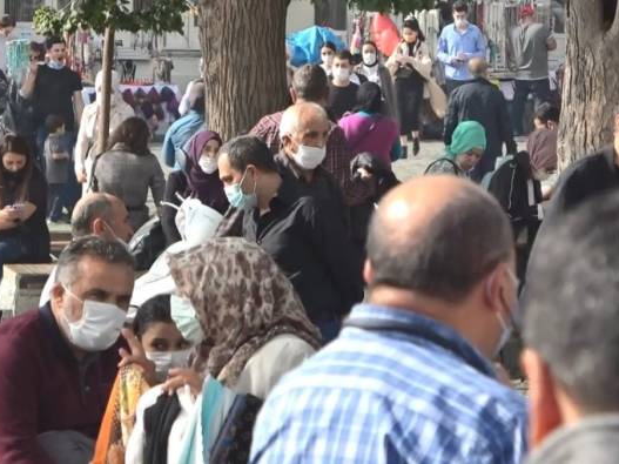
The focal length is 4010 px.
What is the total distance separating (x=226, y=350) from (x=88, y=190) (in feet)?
51.5

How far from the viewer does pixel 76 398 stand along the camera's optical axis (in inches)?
417

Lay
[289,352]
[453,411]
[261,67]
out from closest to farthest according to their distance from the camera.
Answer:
[453,411]
[289,352]
[261,67]

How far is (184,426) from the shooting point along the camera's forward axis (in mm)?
9381

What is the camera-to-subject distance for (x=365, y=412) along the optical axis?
5.95m

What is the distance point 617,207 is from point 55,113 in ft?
112

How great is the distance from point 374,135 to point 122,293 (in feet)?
46.8

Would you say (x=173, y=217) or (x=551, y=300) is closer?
(x=551, y=300)

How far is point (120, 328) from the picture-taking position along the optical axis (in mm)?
10739

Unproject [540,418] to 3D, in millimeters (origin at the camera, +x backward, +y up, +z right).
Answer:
(-3601, -168, 208)

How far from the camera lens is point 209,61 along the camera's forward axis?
23559 millimetres

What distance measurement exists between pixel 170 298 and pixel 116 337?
66cm

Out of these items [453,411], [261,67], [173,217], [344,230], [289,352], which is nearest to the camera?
[453,411]

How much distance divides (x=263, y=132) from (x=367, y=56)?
27.3 meters

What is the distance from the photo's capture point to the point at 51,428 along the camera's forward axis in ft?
34.6

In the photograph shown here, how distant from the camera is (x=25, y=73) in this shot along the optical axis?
41731 millimetres

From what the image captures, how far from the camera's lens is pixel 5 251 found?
22364 mm

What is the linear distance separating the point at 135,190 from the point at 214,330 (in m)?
14.4

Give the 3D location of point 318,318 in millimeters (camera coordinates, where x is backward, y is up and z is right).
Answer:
(-15227, -330, 36)

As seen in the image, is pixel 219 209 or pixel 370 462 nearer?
pixel 370 462

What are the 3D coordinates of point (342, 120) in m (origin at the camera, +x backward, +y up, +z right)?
(-25.71, 0.72, 0.21)

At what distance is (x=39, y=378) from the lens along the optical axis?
10347 mm

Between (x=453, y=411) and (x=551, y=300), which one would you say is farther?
(x=453, y=411)
